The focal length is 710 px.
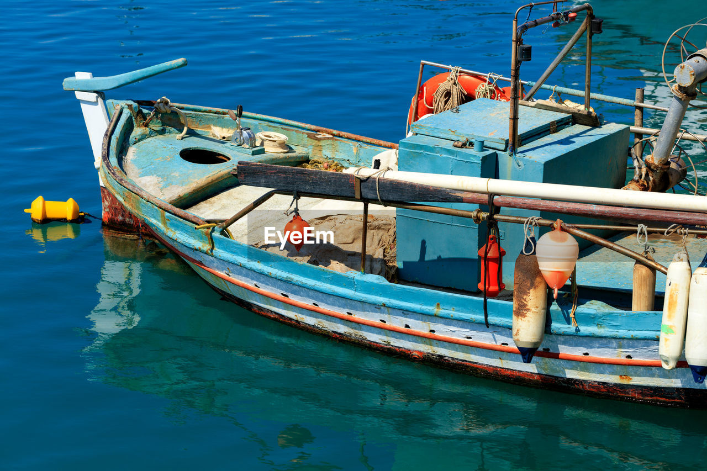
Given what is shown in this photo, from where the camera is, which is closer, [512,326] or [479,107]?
[512,326]

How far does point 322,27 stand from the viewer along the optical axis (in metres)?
23.5

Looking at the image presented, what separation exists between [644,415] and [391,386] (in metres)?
2.52

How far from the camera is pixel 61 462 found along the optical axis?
6.55 meters

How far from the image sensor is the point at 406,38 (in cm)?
2206

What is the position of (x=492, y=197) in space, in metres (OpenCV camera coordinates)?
(1.23, -0.34, 6.24)

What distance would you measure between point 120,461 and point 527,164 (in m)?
4.75

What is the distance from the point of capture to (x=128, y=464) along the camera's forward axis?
21.4 ft

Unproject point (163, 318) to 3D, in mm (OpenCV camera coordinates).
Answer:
(-2416, 1055, 8992)

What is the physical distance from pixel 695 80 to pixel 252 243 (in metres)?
5.36

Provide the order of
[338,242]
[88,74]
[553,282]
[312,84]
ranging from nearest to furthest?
[553,282], [338,242], [88,74], [312,84]

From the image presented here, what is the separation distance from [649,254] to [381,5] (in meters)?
21.9

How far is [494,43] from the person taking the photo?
21250 mm

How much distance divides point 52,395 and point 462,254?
4589mm

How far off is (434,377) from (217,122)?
20.9 ft

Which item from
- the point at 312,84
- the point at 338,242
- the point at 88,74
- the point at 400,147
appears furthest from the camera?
the point at 312,84

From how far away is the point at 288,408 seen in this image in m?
7.27

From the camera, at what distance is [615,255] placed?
7.40 meters

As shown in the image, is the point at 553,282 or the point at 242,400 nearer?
the point at 553,282

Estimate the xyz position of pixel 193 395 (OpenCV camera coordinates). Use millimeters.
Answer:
(-1697, 1694, 7492)

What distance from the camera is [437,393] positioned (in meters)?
7.38

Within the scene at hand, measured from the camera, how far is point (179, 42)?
2197 cm

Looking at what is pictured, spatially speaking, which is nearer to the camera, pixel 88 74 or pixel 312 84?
pixel 88 74
